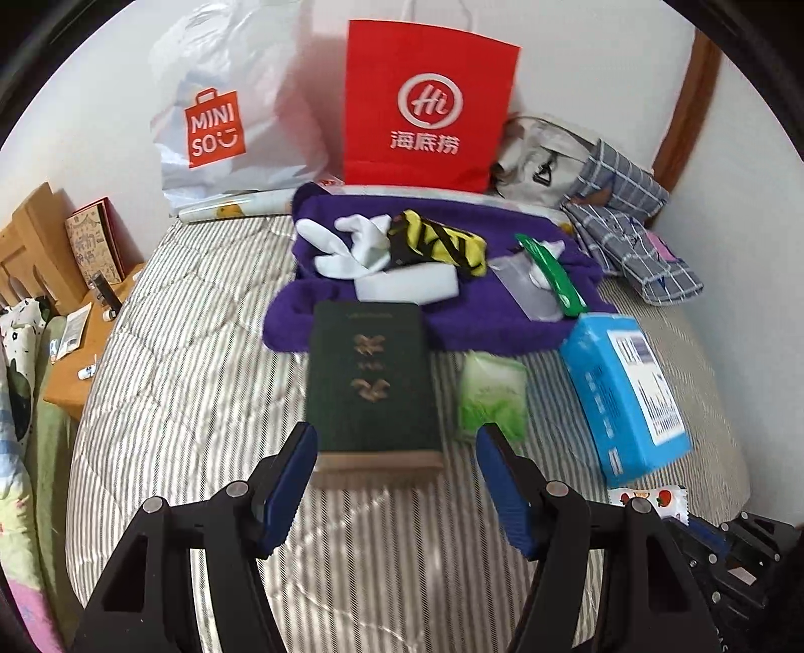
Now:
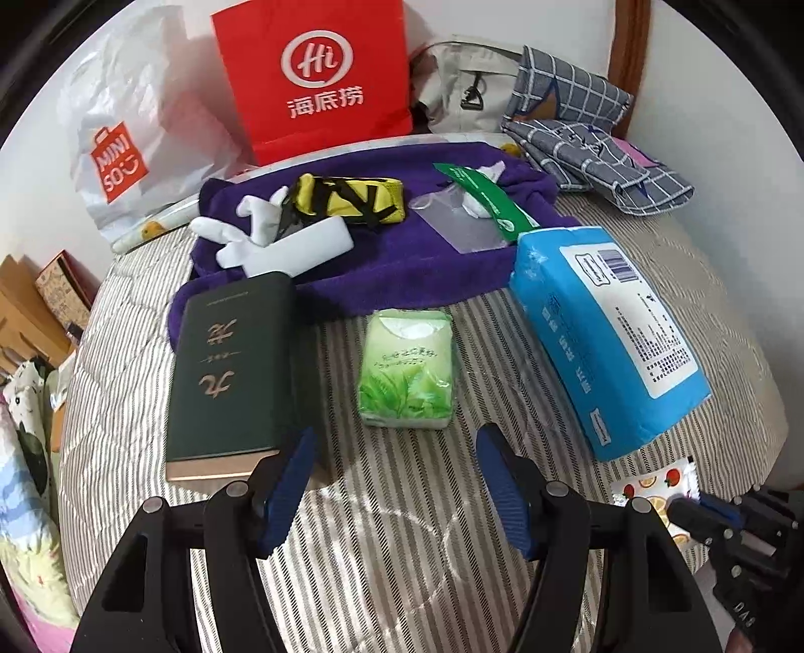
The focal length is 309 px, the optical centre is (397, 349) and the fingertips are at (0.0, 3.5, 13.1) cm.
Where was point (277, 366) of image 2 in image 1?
[426, 384]
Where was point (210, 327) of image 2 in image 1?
[355, 336]
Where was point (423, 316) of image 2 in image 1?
[509, 363]
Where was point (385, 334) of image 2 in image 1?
[480, 371]
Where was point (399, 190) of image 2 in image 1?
[484, 249]
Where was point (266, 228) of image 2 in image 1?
[369, 251]
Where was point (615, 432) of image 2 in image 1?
[626, 466]
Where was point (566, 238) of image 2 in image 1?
[611, 324]
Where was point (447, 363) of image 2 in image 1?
[523, 402]
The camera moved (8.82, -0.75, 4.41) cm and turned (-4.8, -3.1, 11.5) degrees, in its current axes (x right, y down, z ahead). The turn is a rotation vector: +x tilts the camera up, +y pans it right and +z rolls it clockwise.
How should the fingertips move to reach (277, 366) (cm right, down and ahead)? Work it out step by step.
Same point in image 1: (426, 384)
Lens distortion: small
Corrected for the turn = (426, 384) rotated by (4.8, 3.1, -11.5) degrees = (447, 350)
Disparity in x = 447 - 277 = 170 px
Pixels from centre = 447 - 397 = 50 px
Depth = (focal length * move right - pixels from centre * move ahead) / disparity = (309 * 8.82 - 50 * 4.41) / 170 = (2725.38 - 220.5) / 170 = 2504.88 / 170 = 14.7 cm
Right of the camera ≈ -6.1 cm
Down from the camera ≈ 0.9 cm
From the fingertips = (right, down, depth) - fingertips = (-6.1, 0.9, 14.7) - (0.0, 3.5, 13.1) = (-6.1, -2.6, 1.6) cm
Between the fingers? no
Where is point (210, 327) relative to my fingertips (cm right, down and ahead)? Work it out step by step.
Same point in image 1: (355, 336)
Lens distortion: too large to triangulate
Depth ≈ 15.4 cm
Right of the camera ≈ -10.7 cm
Down from the camera ≈ -1.2 cm
From the fingertips = (right, down, depth) - fingertips = (-10.7, -1.2, 15.4) - (0.0, 3.5, 13.1) = (-10.7, -4.7, 2.3) cm
Between the fingers? no
